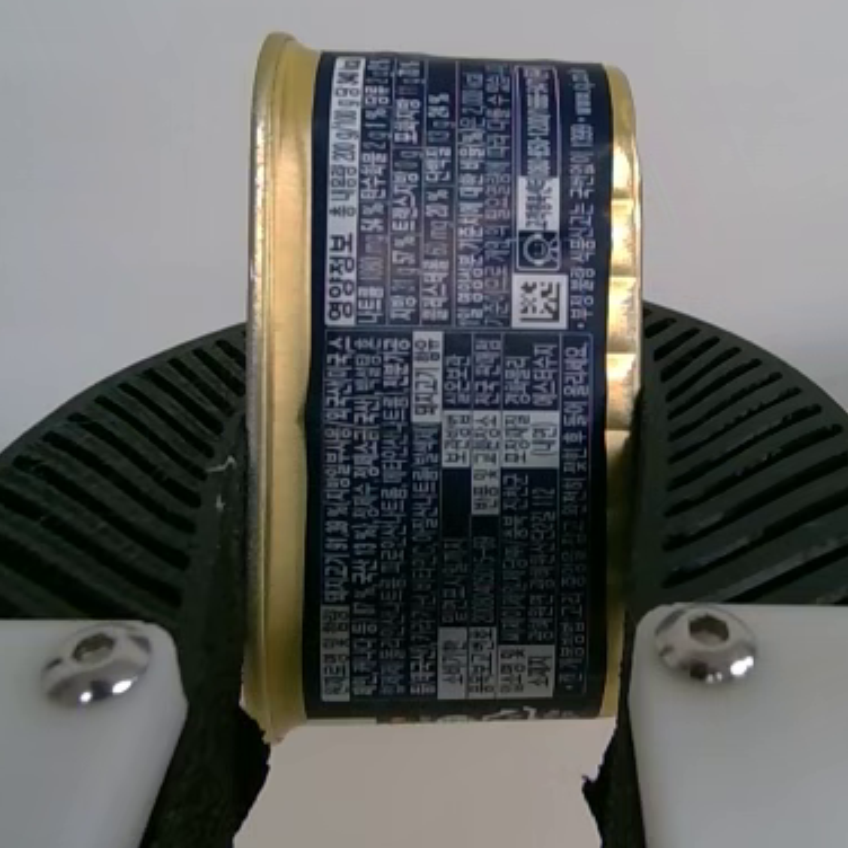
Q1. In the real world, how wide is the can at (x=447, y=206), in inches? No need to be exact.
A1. roughly 2 in

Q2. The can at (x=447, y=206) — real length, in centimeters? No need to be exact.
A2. roughly 8 cm

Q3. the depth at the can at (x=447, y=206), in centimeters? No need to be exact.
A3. roughly 10 cm

